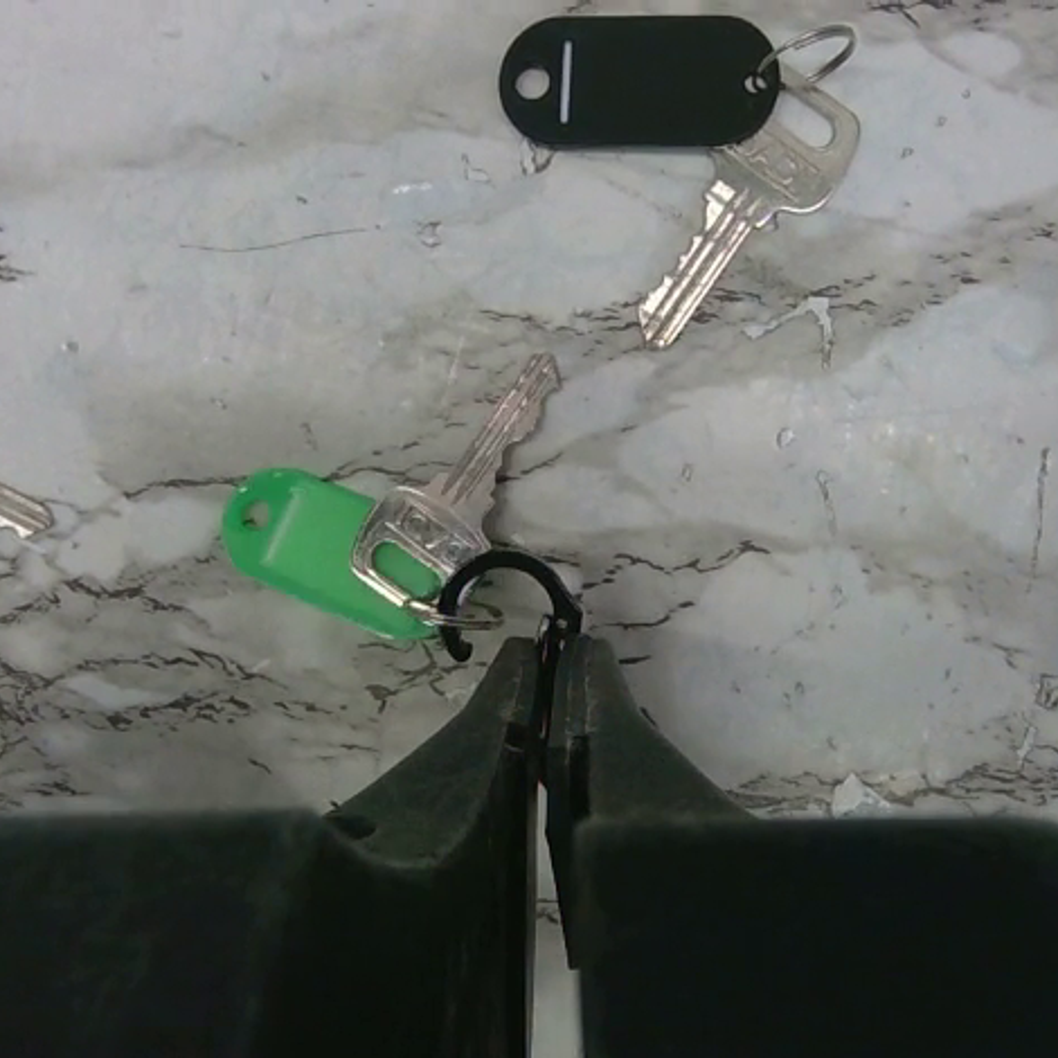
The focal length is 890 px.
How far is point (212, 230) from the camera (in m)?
0.16
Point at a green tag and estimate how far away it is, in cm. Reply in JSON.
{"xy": [289, 523], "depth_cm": 16.6}
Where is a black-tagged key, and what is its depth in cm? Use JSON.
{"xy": [588, 79], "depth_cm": 15.5}
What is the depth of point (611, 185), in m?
0.16
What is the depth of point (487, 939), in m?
0.06
